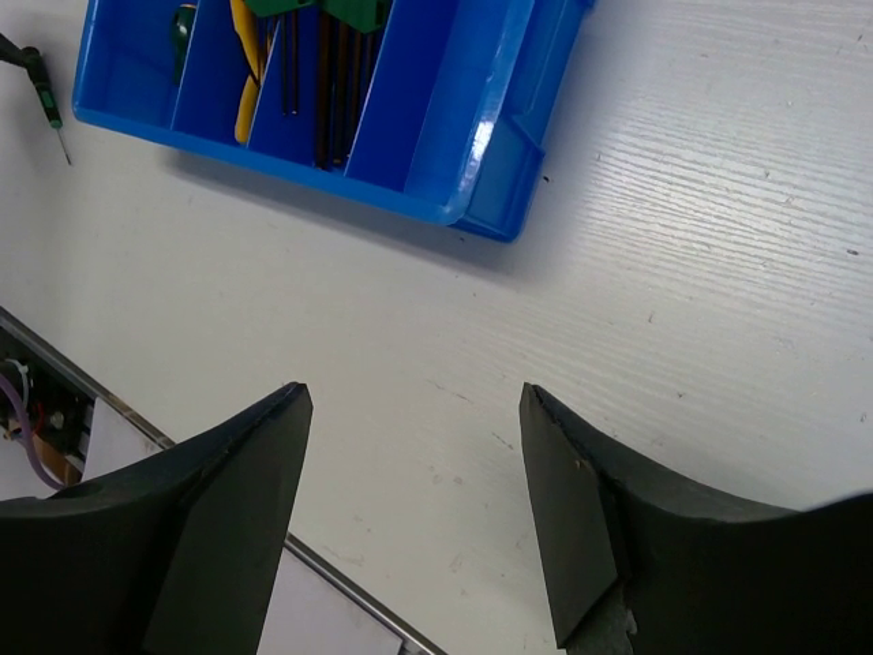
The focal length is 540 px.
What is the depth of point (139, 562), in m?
0.07
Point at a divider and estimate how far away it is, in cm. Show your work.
Pixel: (216, 68)
Opposite edges: (186, 63), (246, 76)
Size in pixels = √((246 - 186)² + (76 - 63)²) = 61 px
Physical size ≈ 4.3 cm
Depth = focal length · physical size / size in pixels = 540 · 4.3 / 61 = 38.1 cm
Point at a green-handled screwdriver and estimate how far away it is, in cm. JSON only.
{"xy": [25, 57], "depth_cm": 55.6}
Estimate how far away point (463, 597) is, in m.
0.33
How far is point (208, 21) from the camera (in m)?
0.37
